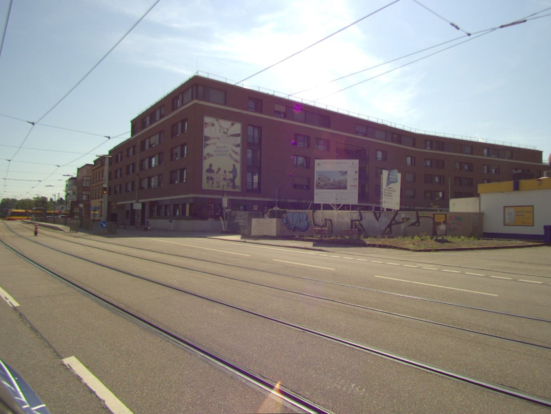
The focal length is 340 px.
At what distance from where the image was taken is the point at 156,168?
48.6m

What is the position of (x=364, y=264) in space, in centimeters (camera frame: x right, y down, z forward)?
(318, 200, 1215)

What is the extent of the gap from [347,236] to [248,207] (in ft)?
71.8

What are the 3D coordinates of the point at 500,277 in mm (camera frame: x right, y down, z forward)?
(6515, 1978, 9795)

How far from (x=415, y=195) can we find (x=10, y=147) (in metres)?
59.3

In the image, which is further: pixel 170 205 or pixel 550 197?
pixel 170 205

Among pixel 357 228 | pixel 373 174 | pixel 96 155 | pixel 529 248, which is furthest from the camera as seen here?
pixel 373 174

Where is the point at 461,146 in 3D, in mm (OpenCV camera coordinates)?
(36692, -11600, 66799)

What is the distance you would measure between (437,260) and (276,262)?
22.7 feet

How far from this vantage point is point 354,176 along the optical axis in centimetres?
2347

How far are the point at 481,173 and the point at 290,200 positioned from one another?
4545cm

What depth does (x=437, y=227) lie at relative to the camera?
23.1 m

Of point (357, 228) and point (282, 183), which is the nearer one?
point (357, 228)

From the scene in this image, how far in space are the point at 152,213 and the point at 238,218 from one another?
92.3ft

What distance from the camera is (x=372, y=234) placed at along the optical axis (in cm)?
2400

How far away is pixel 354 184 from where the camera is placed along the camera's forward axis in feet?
76.9

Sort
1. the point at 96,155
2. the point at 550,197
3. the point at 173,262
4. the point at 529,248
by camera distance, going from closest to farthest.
the point at 173,262 < the point at 529,248 < the point at 550,197 < the point at 96,155

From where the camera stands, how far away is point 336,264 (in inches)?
477

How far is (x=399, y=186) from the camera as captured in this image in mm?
38065

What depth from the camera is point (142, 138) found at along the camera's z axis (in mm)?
53960

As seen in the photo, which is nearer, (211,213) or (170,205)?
(211,213)

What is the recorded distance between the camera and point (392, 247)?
57.6 ft

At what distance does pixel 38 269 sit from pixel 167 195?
119 feet
